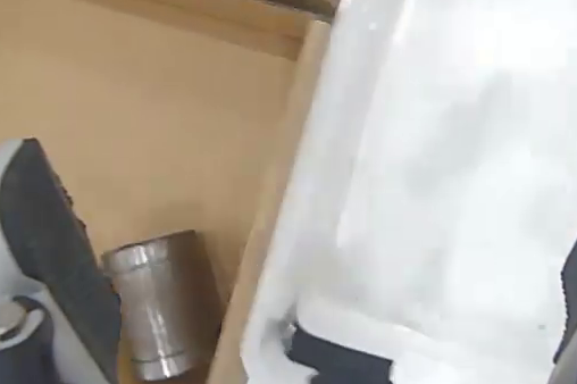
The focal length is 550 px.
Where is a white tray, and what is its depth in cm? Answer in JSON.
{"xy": [508, 123], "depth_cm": 29.3}
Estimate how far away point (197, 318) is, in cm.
28.5
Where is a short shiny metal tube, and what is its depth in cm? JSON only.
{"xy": [153, 309], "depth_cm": 27.7}
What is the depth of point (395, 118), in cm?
30.1
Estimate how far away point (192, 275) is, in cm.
29.1
